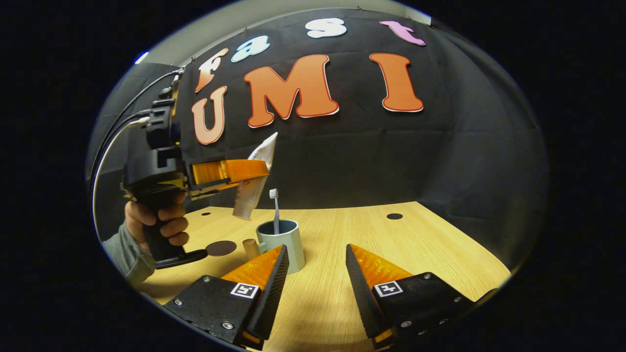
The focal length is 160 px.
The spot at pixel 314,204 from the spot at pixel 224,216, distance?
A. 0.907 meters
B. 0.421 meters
B

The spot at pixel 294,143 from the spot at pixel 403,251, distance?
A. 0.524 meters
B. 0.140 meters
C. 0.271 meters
A

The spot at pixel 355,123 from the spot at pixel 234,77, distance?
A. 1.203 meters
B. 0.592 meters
B

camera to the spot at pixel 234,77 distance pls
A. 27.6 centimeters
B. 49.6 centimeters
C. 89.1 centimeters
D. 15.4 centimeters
B

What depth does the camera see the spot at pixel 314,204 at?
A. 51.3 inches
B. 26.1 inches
B

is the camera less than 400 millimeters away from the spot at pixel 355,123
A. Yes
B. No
B

